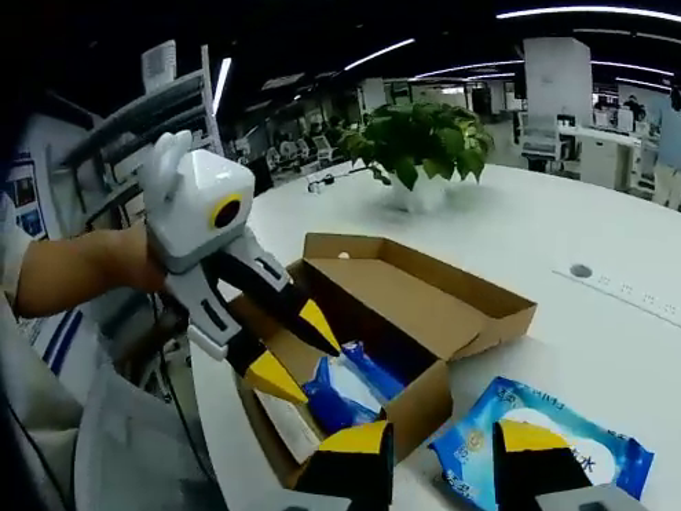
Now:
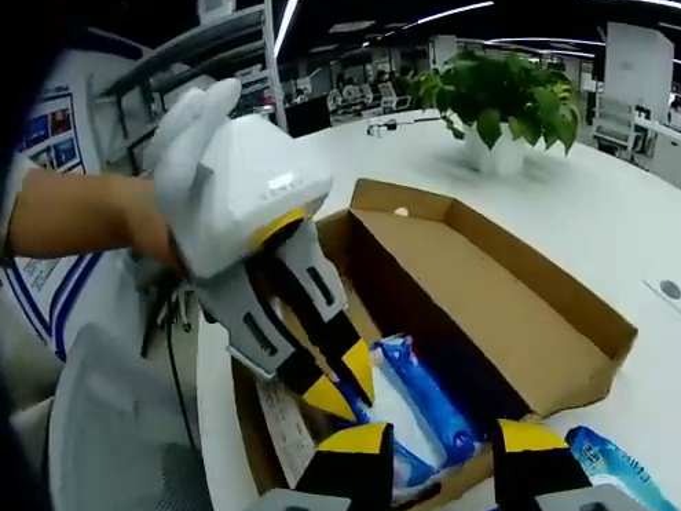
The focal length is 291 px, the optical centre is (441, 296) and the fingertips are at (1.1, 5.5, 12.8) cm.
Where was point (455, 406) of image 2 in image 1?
[396, 378]
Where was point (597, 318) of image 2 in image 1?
[497, 300]
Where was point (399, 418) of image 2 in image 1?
[358, 393]
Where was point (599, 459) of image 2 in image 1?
[515, 398]
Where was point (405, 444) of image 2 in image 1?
[365, 406]
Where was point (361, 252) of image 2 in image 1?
[319, 290]
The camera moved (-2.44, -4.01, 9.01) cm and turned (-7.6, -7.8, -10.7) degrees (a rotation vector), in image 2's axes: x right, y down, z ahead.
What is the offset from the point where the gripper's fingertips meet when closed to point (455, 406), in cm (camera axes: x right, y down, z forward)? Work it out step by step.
Same point in image 1: (396, 378)
Lens distortion: small
With the camera's turn undone = (396, 378) rotated by (7.6, 7.8, 10.7) degrees = (426, 331)
Shift in y = 331 - 406 = -75 px
Pixels from centre = 331 - 296 = 35 px
Depth = (focal length * move down - pixels from centre * move ahead) / shift = (291 * (-4.01) - 35 * 9.01) / (-75) = (-1166.91 - 315.35) / (-75) = -1482.26 / (-75) = 19.8 cm
Right of the camera ≈ 1.0 cm
Down from the camera ≈ 7.8 cm
From the fingertips = (right, down, depth) - fingertips = (1.0, 7.8, 19.8) - (1.1, 5.5, 12.8) = (-0.1, 2.3, 7.0) cm
Is that point where the fingertips would close? no
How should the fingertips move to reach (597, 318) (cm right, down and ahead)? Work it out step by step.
Same point in image 1: (497, 300)
Lens distortion: too large to triangulate
Depth by eye ≈ 25.2 cm
Right of the camera ≈ 15.1 cm
Down from the camera ≈ 2.1 cm
From the fingertips = (right, down, depth) - fingertips = (15.1, 2.1, 25.2) - (1.1, 5.5, 12.8) = (14.0, -3.4, 12.4) cm
Is that point where the fingertips would close? no
